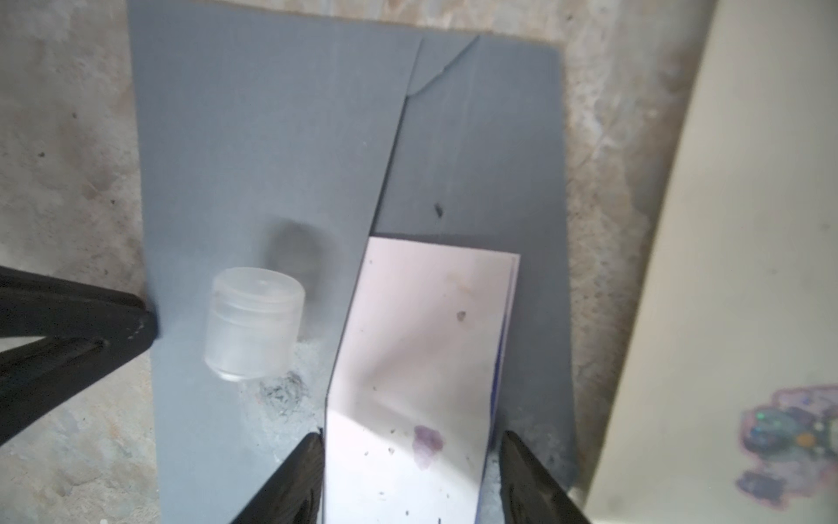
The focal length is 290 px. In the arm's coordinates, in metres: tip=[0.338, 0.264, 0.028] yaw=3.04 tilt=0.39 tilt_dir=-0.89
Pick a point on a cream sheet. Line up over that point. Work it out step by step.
Cream sheet: pixel (747, 227)
Where the gripper would land: (404, 441)
Gap right in the picture ≈ 0.081 m
Gap up in the picture ≈ 0.067 m
Picture right, in the arm's axes = (cos(yaw), sin(yaw)) = (cos(3.04), sin(3.04)) = (-0.995, 0.101)
Picture up, in the arm's axes = (-sin(yaw), cos(yaw)) = (-0.101, -0.995)
Move = gap right × picture right + gap up × picture up = 0.081 × (-0.995, 0.101) + 0.067 × (-0.101, -0.995) = (-0.087, -0.058) m
Target = tip + move = (0.338, 0.264) + (-0.087, -0.058) = (0.251, 0.206) m
Distance to move = √((-0.087)² + (-0.058)²) = 0.105 m
Lined up to begin with (within 0.02 m)? 0.105 ≥ 0.02, so no
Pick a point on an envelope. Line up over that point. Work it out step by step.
Envelope: pixel (272, 136)
Where the gripper would land: (404, 441)
Gap right in the picture ≈ -0.045 m
Gap up in the picture ≈ 0.093 m
Picture right, in the arm's axes = (cos(yaw), sin(yaw)) = (cos(3.04), sin(3.04)) = (-0.995, 0.101)
Picture up, in the arm's axes = (-sin(yaw), cos(yaw)) = (-0.101, -0.995)
Move = gap right × picture right + gap up × picture up = -0.045 × (-0.995, 0.101) + 0.093 × (-0.101, -0.995) = (0.035, -0.097) m
Target = tip + move = (0.338, 0.264) + (0.035, -0.097) = (0.373, 0.167) m
Distance to move = √(0.035² + (-0.097)²) = 0.103 m
Lined up to begin with (within 0.02 m)? 0.103 ≥ 0.02, so no
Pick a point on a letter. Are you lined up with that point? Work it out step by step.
Letter: pixel (421, 339)
Where the gripper would land: (404, 441)
Gap right in the picture ≈ 0.006 m
Gap up in the picture ≈ 0.034 m
Picture right, in the arm's axes = (cos(yaw), sin(yaw)) = (cos(3.04), sin(3.04)) = (-0.995, 0.101)
Picture up, in the arm's axes = (-sin(yaw), cos(yaw)) = (-0.101, -0.995)
Move = gap right × picture right + gap up × picture up = 0.006 × (-0.995, 0.101) + 0.034 × (-0.101, -0.995) = (-0.009, -0.033) m
Target = tip + move = (0.338, 0.264) + (-0.009, -0.033) = (0.329, 0.231) m
Distance to move = √((-0.009)² + (-0.033)²) = 0.034 m
Lined up (within 0.02 m)? 0.034 ≥ 0.02, so no
